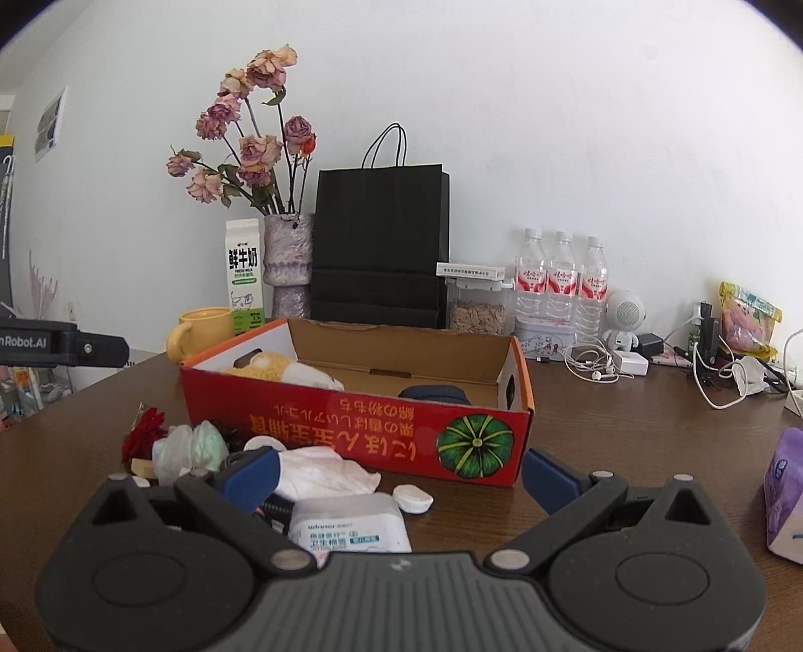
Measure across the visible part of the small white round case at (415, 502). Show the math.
Real size: about 2.9 cm
Opposite edges: (394, 489), (428, 510)
Size in pixels = sqrt((428 - 394)^2 + (510 - 489)^2) = 40 px
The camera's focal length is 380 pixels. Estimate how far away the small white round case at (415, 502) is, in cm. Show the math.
Distance = focal length * real size / size in pixels = 380 * 2.9 / 40 = 27.6 cm
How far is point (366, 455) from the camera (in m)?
0.30
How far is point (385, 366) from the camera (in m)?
0.52
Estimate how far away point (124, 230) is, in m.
0.96
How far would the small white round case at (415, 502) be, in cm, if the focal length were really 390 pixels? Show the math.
Distance = focal length * real size / size in pixels = 390 * 2.9 / 40 = 28.3 cm
